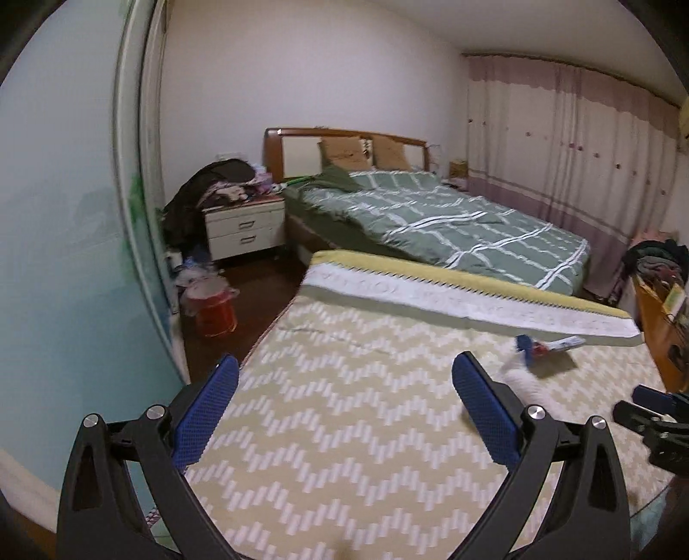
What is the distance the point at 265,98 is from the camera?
67.29 inches

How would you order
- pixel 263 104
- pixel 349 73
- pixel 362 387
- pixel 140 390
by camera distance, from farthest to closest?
pixel 349 73 → pixel 263 104 → pixel 140 390 → pixel 362 387

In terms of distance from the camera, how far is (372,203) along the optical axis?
1.478 m

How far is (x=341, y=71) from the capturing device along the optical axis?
1.885 metres

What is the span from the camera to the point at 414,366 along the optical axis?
242 millimetres

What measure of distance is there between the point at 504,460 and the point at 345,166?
226.8cm

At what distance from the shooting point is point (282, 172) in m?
2.025

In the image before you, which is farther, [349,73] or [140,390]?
[349,73]

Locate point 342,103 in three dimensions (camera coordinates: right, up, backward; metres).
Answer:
(0.011, 1.691, -2.063)

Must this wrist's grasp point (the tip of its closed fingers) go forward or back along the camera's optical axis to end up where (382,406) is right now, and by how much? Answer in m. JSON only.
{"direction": "forward", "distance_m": 0.072}

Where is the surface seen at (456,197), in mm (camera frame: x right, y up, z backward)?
(941, 705, -1936)

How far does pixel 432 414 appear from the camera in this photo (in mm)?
194

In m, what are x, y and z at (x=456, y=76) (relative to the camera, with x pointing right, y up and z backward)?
(1.531, 2.769, -2.460)

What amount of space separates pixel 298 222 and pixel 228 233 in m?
0.493

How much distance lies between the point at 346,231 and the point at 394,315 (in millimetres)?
1054

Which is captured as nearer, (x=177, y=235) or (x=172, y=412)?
(x=172, y=412)

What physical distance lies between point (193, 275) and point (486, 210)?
6.881 ft

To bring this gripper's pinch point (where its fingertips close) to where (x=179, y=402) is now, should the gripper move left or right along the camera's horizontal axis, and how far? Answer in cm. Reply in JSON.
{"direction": "left", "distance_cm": 5.5}

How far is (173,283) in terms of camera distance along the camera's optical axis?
58.40 inches

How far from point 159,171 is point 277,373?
2037mm

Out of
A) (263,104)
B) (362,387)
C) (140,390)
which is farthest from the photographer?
(263,104)

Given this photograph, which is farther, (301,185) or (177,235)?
(301,185)

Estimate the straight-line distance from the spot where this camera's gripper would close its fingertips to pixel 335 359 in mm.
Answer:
122

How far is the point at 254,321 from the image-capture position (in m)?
1.398

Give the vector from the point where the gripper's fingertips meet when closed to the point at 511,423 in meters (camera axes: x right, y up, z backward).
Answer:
(0.054, -0.009, 0.069)

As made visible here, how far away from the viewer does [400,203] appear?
1544 mm

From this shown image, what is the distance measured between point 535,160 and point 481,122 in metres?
0.881
